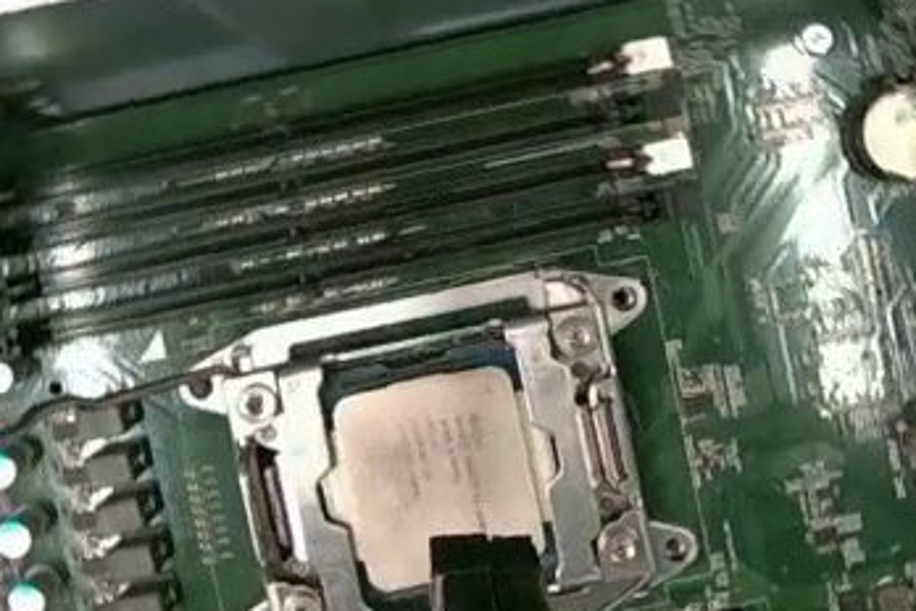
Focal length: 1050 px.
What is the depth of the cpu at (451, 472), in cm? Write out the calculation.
Real span ≈ 4.4 cm
Opposite edges: (330, 508), (530, 449)
Span in pixels = √((530 - 330)² + (508 - 449)²) = 209 px
Depth = focal length × real span / span in pixels = 1050 × 4.4 / 209 = 22.1 cm
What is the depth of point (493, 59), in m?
0.23
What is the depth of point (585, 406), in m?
0.22
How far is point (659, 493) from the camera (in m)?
0.23
